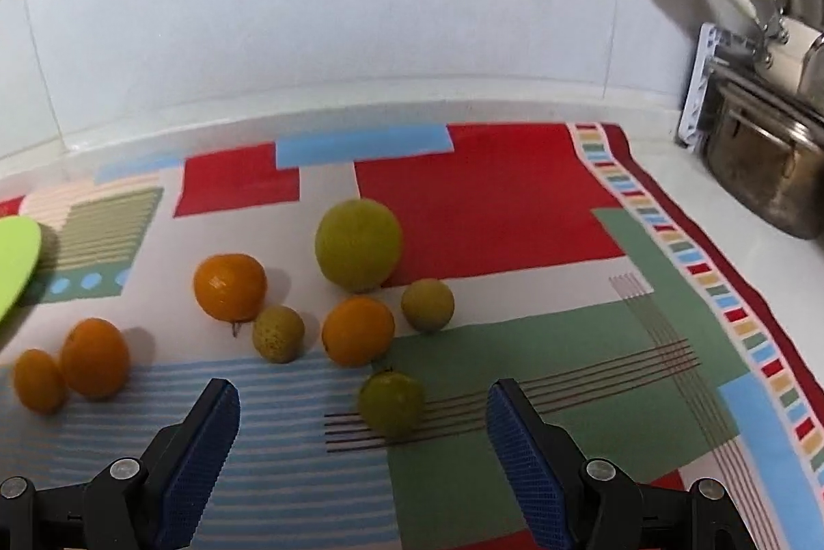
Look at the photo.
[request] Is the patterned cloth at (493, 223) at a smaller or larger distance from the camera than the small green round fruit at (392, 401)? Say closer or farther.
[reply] farther
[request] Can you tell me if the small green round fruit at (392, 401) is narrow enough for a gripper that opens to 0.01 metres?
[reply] no
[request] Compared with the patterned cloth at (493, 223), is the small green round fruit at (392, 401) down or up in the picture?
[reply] down
